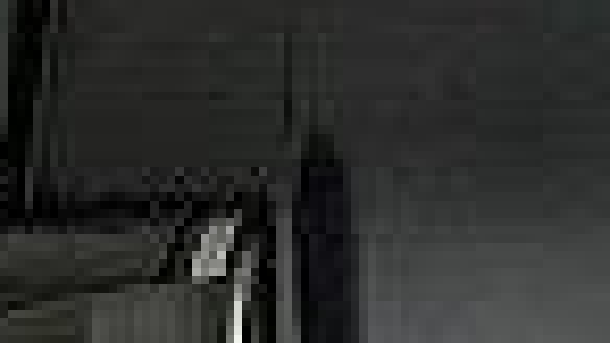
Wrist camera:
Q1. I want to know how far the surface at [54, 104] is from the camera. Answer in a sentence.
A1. From the viewpoint of this photo, the surface at [54, 104] is 50.1 cm away.

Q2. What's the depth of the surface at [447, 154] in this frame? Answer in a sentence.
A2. In this image, the depth of the surface at [447, 154] is roughly 40.4 cm.

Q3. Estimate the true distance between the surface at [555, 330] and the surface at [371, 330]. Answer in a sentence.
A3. The actual distance between the surface at [555, 330] and the surface at [371, 330] is close to 8.9 cm.

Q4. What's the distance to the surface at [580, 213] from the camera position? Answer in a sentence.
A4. Judging by eye, the surface at [580, 213] is 39.3 cm from the camera.

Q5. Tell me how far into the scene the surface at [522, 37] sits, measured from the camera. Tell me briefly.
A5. The scene depth at the surface at [522, 37] is 40.7 cm.

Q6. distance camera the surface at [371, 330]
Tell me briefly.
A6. The surface at [371, 330] sits 39.5 cm from the camera.

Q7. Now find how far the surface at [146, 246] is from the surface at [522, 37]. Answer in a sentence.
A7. Taking depth into account, the surface at [522, 37] and the surface at [146, 246] are 22.2 cm apart.

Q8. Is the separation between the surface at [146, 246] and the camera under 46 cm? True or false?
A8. true

